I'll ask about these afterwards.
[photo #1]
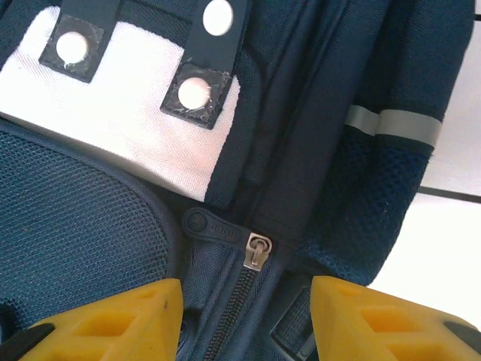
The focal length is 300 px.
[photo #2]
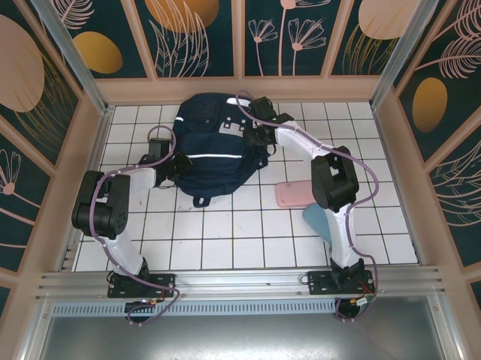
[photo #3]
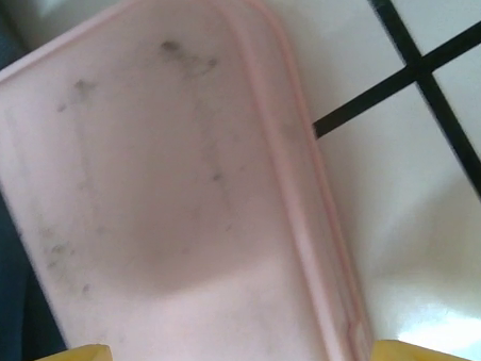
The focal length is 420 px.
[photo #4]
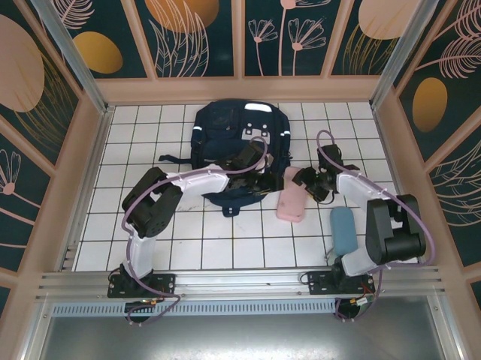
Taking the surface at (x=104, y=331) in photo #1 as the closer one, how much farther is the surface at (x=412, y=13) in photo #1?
5 centimeters.

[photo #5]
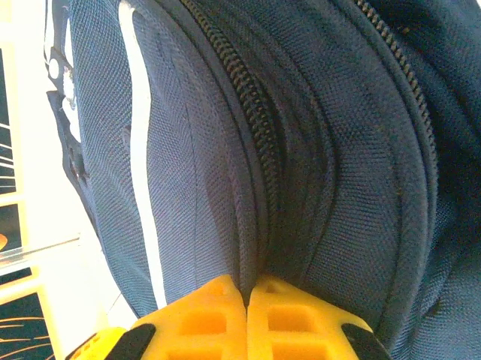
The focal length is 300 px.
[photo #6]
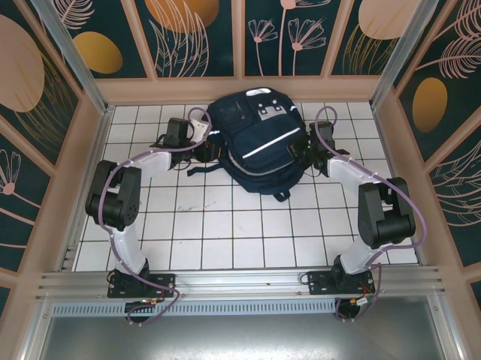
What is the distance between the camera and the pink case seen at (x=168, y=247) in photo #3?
10 centimeters.

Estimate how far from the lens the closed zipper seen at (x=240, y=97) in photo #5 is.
7 centimeters.

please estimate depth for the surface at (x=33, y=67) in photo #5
36 centimeters.

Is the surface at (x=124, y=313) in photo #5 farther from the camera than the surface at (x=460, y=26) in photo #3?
Yes.

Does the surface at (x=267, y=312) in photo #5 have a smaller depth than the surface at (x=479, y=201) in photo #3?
Yes.

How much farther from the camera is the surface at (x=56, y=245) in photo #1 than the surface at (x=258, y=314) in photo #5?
5 centimeters.

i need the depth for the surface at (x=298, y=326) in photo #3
9 centimeters.

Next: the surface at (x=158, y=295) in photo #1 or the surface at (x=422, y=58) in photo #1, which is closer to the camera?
The surface at (x=158, y=295) in photo #1.

